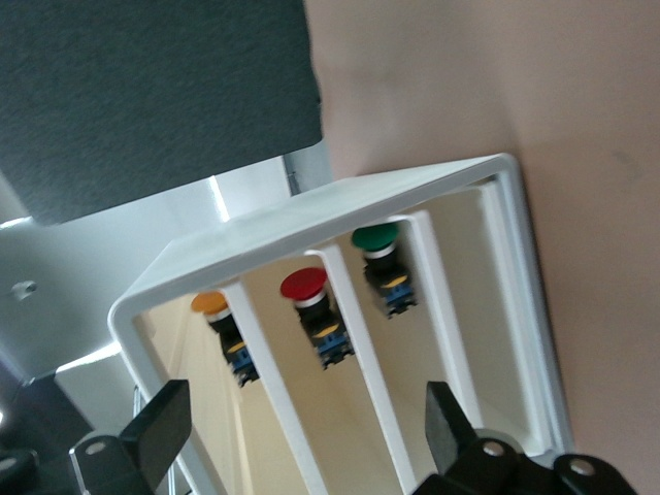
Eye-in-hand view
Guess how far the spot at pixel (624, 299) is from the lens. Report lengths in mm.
approximately 254 mm
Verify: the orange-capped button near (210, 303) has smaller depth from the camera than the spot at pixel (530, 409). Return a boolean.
true
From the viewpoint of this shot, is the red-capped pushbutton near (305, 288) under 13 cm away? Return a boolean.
false
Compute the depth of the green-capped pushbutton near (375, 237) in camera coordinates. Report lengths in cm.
approximately 31.2 cm
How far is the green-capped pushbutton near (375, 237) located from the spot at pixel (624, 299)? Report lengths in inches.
approximately 6.7 in
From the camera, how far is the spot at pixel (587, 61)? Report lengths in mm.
approximately 224 mm
